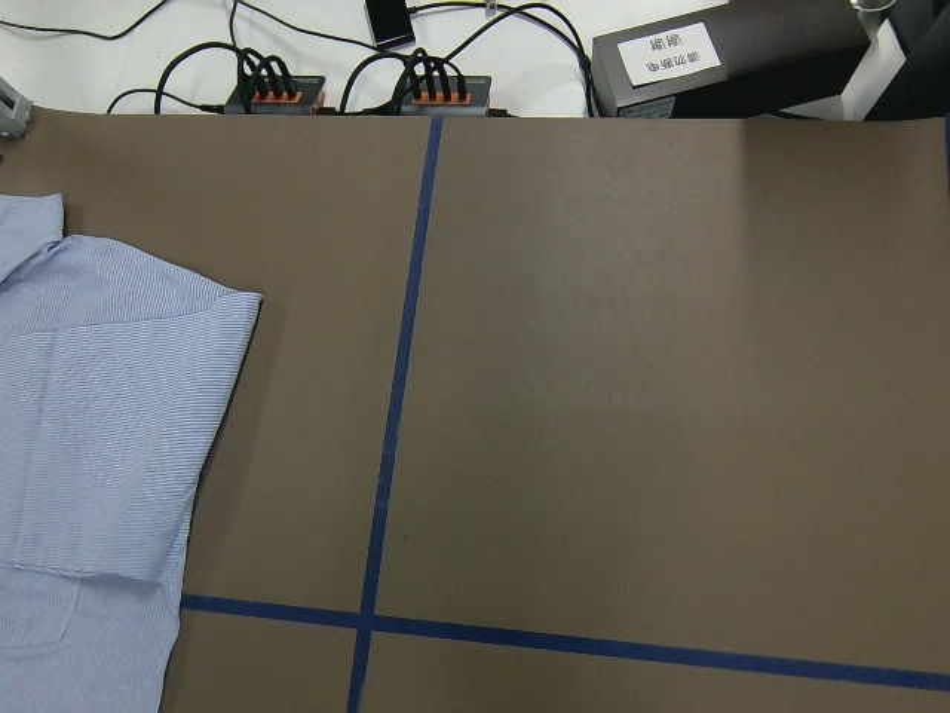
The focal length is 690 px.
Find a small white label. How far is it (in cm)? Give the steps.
Pixel: (674, 52)
Edge pixels: (626, 66), (712, 42)
Span in pixels = √((712 - 626)² + (66 - 42)²) = 89 px
Real span ≈ 7.9 cm
Depth = focal length · real span / span in pixels = 690 · 7.9 / 89 = 61.2 cm
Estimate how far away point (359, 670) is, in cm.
45.4
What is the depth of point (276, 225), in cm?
56.4
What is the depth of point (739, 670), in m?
0.430
